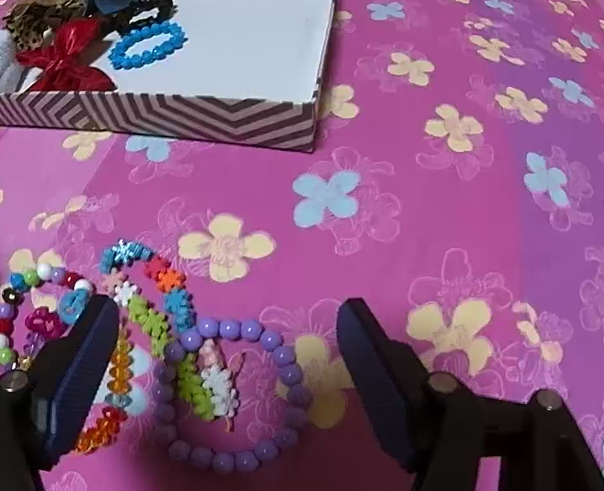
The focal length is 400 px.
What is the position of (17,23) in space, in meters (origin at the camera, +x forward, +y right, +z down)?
(0.245, -0.253, -0.201)

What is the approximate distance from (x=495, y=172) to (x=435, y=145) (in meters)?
0.042

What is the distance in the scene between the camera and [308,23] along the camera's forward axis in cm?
29.2

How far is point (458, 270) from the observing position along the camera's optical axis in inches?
7.31

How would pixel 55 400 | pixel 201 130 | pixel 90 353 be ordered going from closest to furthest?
1. pixel 55 400
2. pixel 90 353
3. pixel 201 130

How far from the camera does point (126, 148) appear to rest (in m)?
0.226

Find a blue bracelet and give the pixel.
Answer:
(148, 43)

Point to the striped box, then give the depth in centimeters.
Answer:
(137, 119), 21.4 centimeters

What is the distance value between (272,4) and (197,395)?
1.056 ft

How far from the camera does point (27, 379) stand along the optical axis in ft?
0.226

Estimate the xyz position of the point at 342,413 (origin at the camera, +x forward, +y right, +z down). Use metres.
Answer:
(0.154, 0.019, 0.070)

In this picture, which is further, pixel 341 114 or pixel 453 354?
pixel 341 114

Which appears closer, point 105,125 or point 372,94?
point 105,125

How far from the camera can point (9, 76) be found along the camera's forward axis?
24.6 centimetres

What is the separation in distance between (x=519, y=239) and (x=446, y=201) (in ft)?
0.157

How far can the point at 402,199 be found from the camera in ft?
0.677

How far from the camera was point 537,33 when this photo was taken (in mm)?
304

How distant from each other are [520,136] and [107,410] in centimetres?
28.5

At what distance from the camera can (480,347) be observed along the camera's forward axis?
16.6 cm
